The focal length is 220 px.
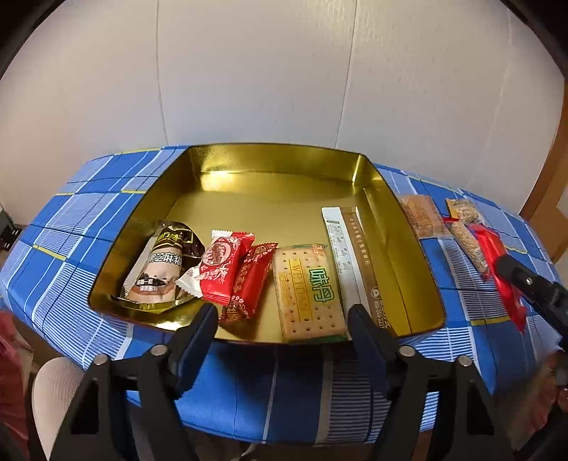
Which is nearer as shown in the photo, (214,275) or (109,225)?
(214,275)

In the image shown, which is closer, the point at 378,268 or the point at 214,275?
the point at 214,275

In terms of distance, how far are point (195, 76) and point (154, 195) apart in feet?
1.00

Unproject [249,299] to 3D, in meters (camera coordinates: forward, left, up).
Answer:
(0.160, 0.025, -0.040)

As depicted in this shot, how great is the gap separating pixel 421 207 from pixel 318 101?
27.8 cm

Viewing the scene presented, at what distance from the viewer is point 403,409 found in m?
0.04

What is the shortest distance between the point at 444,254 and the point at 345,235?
158 mm

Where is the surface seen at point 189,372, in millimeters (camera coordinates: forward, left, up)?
(70, 36, -49)

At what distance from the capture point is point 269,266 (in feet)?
0.62

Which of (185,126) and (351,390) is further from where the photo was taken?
(185,126)

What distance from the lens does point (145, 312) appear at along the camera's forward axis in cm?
16.0

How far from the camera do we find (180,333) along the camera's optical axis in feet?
0.27

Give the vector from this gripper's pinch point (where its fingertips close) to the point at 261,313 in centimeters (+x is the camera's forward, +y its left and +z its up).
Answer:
(4.7, 1.7, -2.1)

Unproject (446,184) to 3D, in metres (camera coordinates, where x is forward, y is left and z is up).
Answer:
(0.391, -0.388, 0.147)

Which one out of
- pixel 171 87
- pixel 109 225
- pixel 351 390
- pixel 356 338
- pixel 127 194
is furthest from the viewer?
pixel 171 87

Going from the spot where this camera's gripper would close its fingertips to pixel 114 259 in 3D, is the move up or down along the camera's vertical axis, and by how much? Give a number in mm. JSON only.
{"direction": "up", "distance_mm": 24}

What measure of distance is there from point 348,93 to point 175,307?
17.61 inches

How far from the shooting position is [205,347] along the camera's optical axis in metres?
0.09

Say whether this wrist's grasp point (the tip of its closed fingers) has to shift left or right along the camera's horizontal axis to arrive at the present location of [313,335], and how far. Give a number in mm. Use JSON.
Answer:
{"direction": "right", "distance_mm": 23}

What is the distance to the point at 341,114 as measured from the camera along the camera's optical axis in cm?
37.1

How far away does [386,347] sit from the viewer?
0.07 metres

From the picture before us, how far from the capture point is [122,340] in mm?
142

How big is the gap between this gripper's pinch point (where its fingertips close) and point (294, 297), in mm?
37

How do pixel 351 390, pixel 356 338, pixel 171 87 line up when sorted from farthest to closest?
pixel 171 87
pixel 351 390
pixel 356 338

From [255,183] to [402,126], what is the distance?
34.2cm

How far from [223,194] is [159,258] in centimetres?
14.8

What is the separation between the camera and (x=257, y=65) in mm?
306
